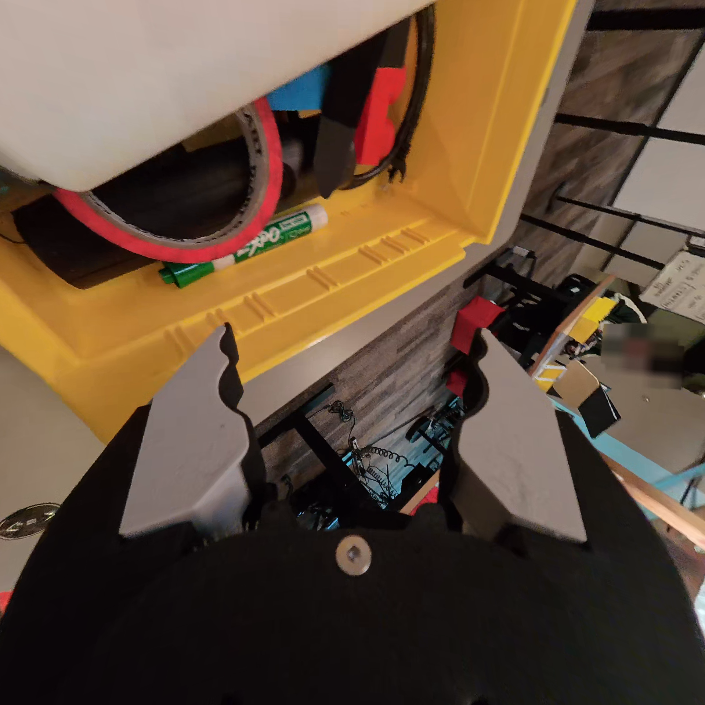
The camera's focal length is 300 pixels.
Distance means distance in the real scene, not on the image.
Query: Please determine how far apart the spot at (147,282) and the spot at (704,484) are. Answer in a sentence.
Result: The 3D distance between the spot at (147,282) and the spot at (704,484) comes to 744.4 centimetres.
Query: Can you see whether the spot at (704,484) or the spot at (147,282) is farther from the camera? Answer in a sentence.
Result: Between the spot at (704,484) and the spot at (147,282), the greater distance from the camera belongs to the spot at (704,484).
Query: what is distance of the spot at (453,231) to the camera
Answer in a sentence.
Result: Looking through the camera, the spot at (453,231) is about 24.6 centimetres away.
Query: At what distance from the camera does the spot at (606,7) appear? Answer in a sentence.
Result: The range from the camera to the spot at (606,7) is 146.3 centimetres.
